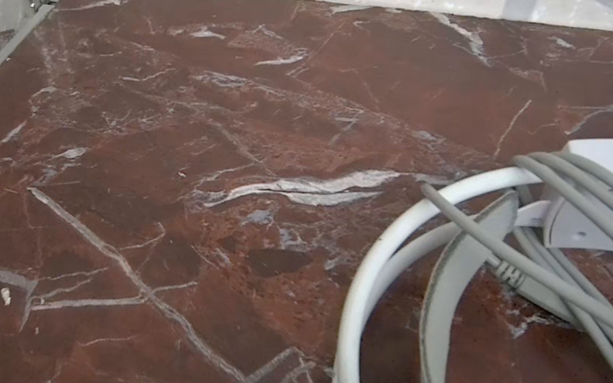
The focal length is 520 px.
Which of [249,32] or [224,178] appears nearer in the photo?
[224,178]

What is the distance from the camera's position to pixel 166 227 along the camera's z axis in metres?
0.243

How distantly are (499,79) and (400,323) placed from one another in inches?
7.41

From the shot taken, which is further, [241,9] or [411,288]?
[241,9]

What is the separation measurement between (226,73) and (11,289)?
188mm

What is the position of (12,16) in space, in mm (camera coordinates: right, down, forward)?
(-261, -150, 415)

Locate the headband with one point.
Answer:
[371,320]

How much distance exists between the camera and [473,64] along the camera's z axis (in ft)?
1.218

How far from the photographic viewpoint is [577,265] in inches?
10.57

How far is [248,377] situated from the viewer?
0.203m

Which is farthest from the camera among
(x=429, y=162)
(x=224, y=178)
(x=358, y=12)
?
(x=358, y=12)

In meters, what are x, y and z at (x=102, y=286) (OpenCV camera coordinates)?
(-0.088, 0.040, 0.215)

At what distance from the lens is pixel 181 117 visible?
300 millimetres

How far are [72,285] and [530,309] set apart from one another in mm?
187

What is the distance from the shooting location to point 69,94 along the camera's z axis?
0.300 m

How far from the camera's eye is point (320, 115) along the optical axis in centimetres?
31.7

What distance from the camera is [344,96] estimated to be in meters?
0.334

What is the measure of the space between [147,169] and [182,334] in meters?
0.095
